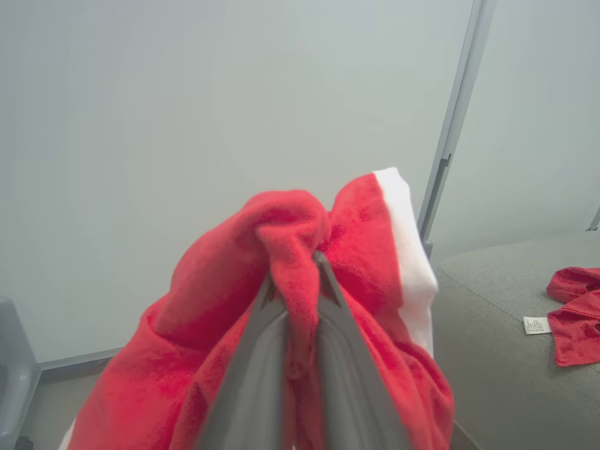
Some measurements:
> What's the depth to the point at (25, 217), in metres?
The depth is 0.492 m.
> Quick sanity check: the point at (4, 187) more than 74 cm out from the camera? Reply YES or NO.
NO
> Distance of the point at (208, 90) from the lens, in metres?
About 0.536 m from the camera.
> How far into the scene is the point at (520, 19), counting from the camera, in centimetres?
73.6 cm.
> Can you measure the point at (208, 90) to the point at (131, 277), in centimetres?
They're about 38.6 cm apart.
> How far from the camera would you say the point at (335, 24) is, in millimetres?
Approximately 582 mm.
